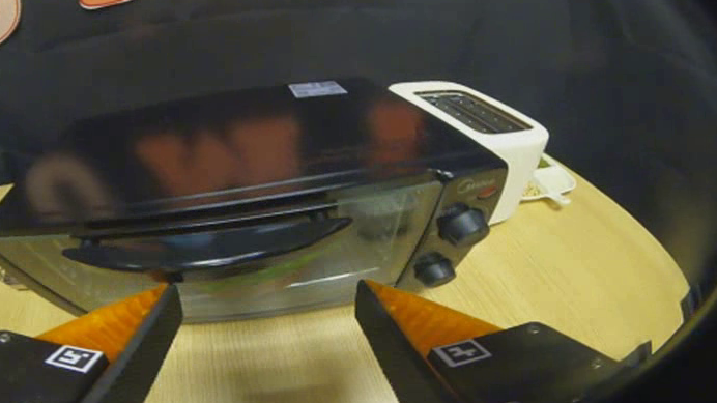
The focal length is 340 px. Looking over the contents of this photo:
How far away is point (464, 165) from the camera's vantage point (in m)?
0.217

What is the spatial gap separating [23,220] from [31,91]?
0.630 m

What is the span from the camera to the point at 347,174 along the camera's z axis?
0.655 ft

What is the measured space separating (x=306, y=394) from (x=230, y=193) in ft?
0.702

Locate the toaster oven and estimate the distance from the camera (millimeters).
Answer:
(258, 201), 175 millimeters

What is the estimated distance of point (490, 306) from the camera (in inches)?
13.29

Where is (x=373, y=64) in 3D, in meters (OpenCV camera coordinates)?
(0.046, -0.327, 0.669)

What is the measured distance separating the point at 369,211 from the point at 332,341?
17.1cm

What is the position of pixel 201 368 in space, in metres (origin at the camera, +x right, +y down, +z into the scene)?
(-0.129, 0.181, 0.252)

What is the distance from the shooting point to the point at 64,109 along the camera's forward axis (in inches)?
19.49

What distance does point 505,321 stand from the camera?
0.321 metres

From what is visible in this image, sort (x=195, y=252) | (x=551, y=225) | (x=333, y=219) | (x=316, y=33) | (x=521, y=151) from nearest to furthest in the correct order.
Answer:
(x=195, y=252) < (x=333, y=219) < (x=521, y=151) < (x=551, y=225) < (x=316, y=33)

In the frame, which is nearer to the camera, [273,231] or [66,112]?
[273,231]

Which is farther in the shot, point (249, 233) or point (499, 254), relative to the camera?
point (499, 254)

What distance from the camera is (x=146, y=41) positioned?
18.84 inches

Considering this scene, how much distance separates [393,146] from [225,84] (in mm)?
511

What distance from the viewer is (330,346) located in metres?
0.291

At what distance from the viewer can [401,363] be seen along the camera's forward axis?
10.4cm
